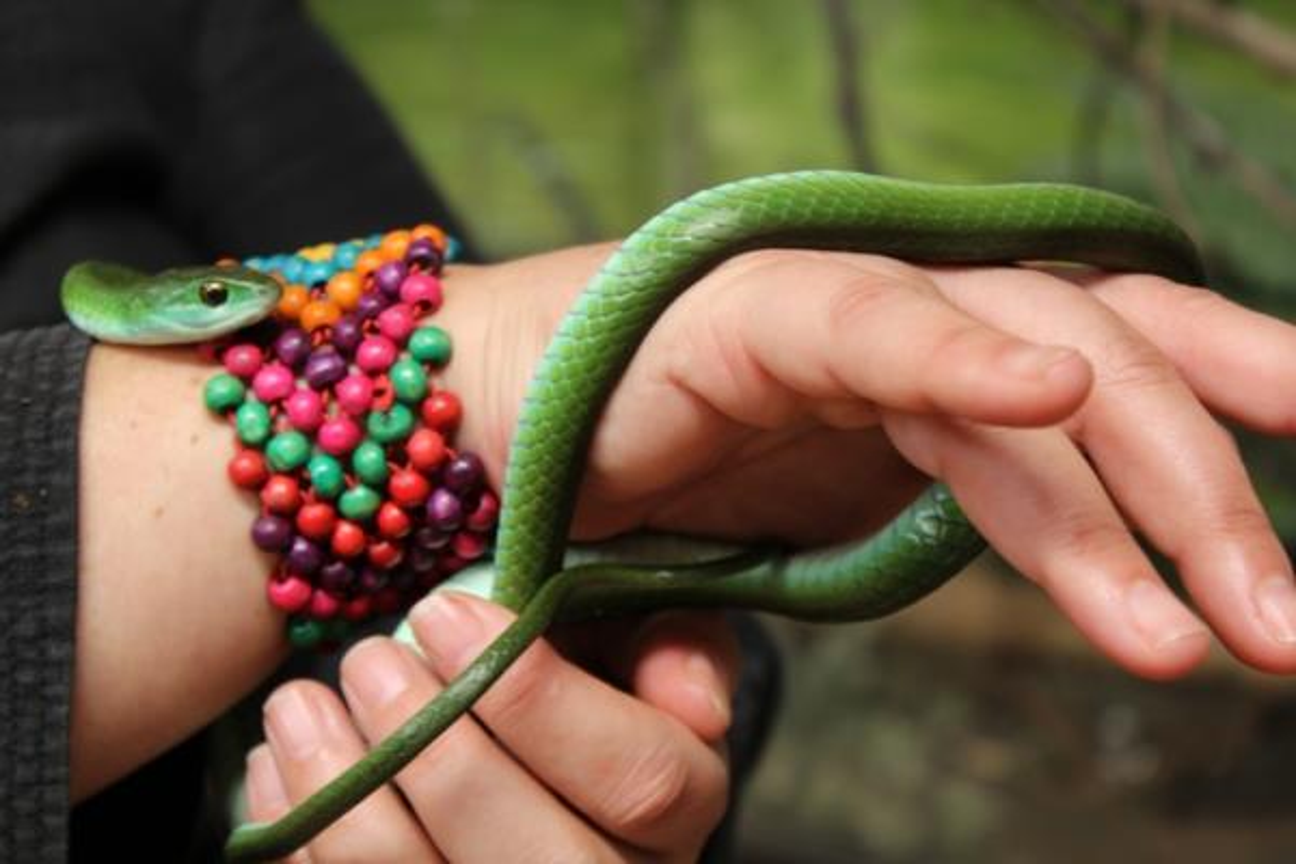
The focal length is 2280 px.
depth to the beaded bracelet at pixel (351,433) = 36 centimeters
